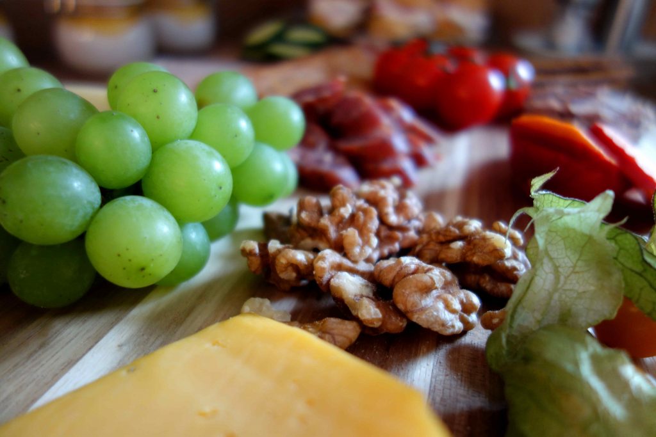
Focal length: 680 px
Input: the depth at the green grape at (134, 242)? Tell me briefly.
Output: I'd say 14.7 centimeters.
Input: Guess the length of the walnut half at (429, 294). Tell me briefly.
Output: Estimated 2.7 centimeters.
Input: How far from the camera would you say the red bell pepper slice at (563, 155) is? Tell me briefly.
Output: Around 21.7 centimeters.
Input: I'd like to know the width of the red cherry tomato at (469, 96). Tell me briefly.
Output: 2.6 centimeters
Input: Kindly provide the distance between the green grape at (134, 242) and the walnut half at (429, 294). Tell me briefly.
Output: My estimate is 6.8 centimeters.
Input: Can you estimate how far the red bell pepper slice at (563, 155) is from the red cherry tomato at (469, 96)? Tell me briefly.
Output: 8.2 centimeters or so.
Input: Tell me the distance between the camera and the walnut half at (429, 294). Tell me briefly.
Output: Roughly 15.8 centimeters from the viewpoint.
